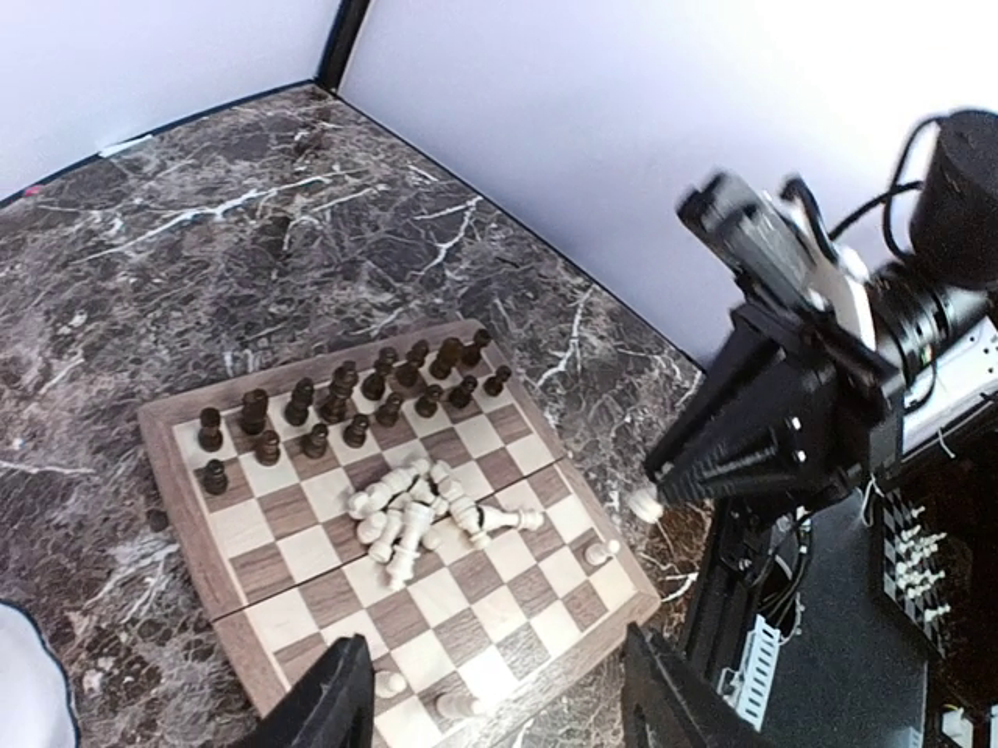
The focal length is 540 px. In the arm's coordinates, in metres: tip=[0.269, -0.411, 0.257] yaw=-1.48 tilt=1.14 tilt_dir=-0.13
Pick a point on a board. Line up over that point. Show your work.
Board: pixel (507, 622)
Spot straight below the gripper: (317, 703)
Gap right in the image ≈ 0.113 m
Gap up in the image ≈ 0.061 m
Image right, in the arm's axes = (cos(yaw), sin(yaw)) = (cos(-1.48), sin(-1.48)) = (0.091, -0.996)
Image up, in the arm's axes = (-sin(yaw), cos(yaw)) = (0.996, 0.091)
Move = gap right × image right + gap up × image up = 0.113 × (0.091, -0.996) + 0.061 × (0.996, 0.091) = (0.071, -0.107) m
Target = tip + move = (0.269, -0.411) + (0.071, -0.107) = (0.340, -0.518) m
Distance to move = √(0.071² + (-0.107)²) = 0.128 m
Lined up to begin with (within 0.02 m)? 0.128 ≥ 0.02, so no
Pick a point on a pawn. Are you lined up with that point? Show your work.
Pawn: pixel (209, 437)
Spot straight below the gripper: (317, 703)
Gap right in the image ≈ -0.092 m
Gap up in the image ≈ 0.139 m
Image right, in the arm's axes = (cos(yaw), sin(yaw)) = (cos(-1.48), sin(-1.48)) = (0.091, -0.996)
Image up, in the arm's axes = (-sin(yaw), cos(yaw)) = (0.996, 0.091)
Move = gap right × image right + gap up × image up = -0.092 × (0.091, -0.996) + 0.139 × (0.996, 0.091) = (0.130, 0.104) m
Target = tip + move = (0.269, -0.411) + (0.130, 0.104) = (0.399, -0.307) m
Distance to move = √(0.130² + 0.104²) = 0.166 m
Lined up (within 0.02 m)? 0.166 ≥ 0.02, so no
